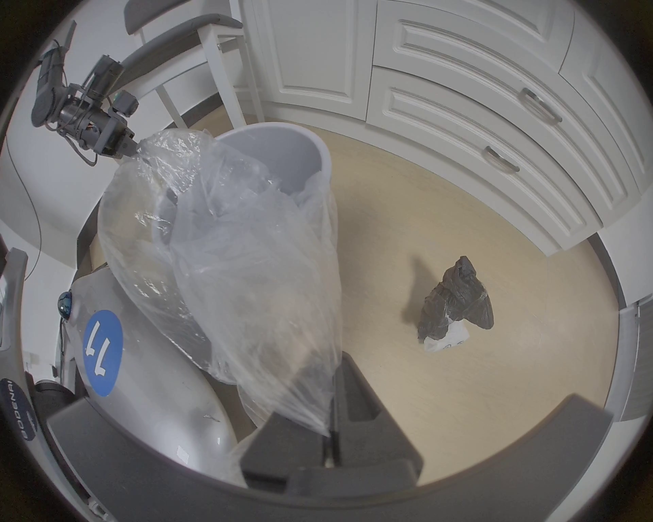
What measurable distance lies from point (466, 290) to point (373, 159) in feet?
1.551

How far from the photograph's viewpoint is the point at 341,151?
0.522 metres

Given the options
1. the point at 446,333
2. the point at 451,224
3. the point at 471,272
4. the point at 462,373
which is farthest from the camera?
the point at 451,224

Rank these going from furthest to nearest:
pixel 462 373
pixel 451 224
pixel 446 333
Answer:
pixel 451 224 > pixel 462 373 > pixel 446 333

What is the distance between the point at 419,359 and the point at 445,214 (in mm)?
377

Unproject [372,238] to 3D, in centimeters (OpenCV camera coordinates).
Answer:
(10.9, -5.4, 40.3)

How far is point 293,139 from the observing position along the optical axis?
0.692 ft

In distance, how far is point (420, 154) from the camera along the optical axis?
0.453 metres

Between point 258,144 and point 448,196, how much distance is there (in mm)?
517

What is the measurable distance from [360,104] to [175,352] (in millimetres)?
669

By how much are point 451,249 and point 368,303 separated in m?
0.257

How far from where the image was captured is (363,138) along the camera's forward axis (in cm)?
52.2

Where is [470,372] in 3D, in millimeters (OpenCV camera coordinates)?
(320, 245, 281)

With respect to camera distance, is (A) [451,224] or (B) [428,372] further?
(A) [451,224]

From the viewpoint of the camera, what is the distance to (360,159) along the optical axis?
0.505m

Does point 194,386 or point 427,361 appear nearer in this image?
point 194,386

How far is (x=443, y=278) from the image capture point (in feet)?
0.817

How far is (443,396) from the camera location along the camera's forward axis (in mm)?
268

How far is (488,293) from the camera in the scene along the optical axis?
1.108 ft

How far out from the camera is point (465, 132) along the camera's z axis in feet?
1.011

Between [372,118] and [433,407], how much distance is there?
0.755 metres

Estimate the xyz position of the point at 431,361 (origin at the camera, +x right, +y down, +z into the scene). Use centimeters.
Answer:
(21.6, 20.5, 29.9)
